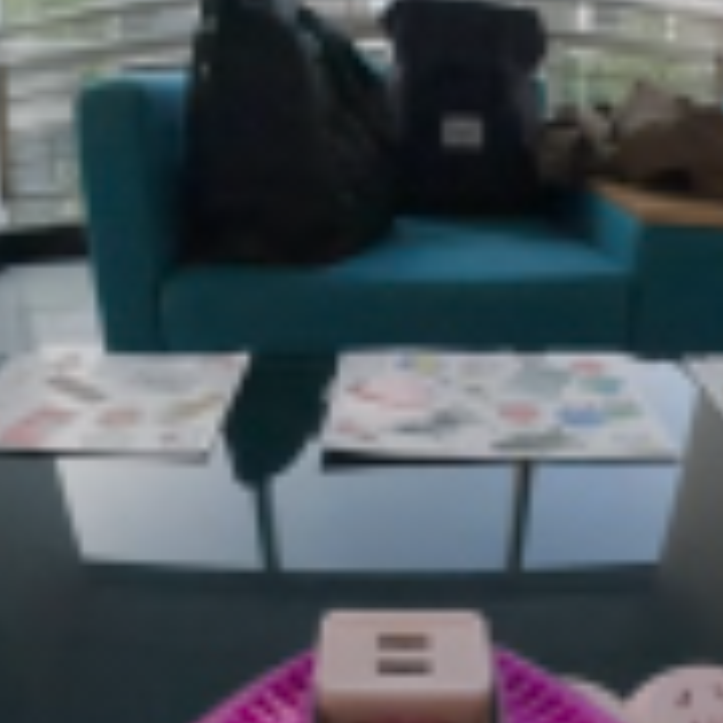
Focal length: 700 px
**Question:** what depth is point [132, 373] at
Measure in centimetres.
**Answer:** 51.4 centimetres

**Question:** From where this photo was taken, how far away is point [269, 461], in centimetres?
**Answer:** 39.4 centimetres

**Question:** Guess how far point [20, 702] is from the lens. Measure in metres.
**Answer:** 0.224 metres

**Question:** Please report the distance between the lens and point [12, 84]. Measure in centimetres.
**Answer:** 279.7 centimetres

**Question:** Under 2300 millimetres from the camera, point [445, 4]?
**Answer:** yep

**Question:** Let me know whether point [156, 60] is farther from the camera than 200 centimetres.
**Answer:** yep

